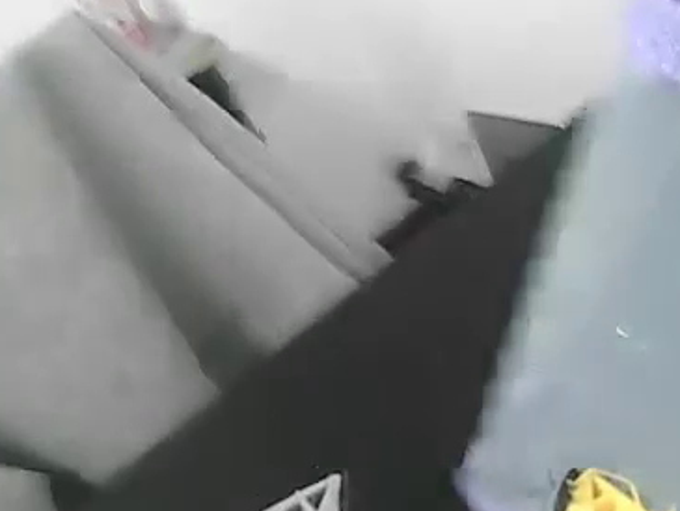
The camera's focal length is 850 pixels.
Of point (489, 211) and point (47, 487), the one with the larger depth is point (47, 487).
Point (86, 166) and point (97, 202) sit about 28 mm from each other.
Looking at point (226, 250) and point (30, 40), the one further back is point (226, 250).
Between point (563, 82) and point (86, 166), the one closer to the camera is point (86, 166).
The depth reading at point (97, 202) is 668 mm.
